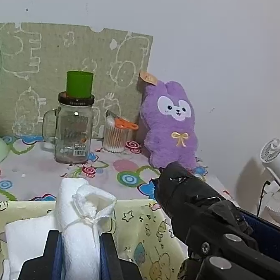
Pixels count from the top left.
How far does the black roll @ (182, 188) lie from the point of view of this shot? 14.0 centimetres
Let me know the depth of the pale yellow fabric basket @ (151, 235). 27.5 centimetres
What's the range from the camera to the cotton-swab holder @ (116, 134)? 58.8 centimetres
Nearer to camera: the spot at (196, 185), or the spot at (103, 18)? the spot at (196, 185)
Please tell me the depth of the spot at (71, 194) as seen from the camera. 11.9 centimetres
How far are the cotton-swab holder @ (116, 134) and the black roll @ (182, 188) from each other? 45.7 centimetres
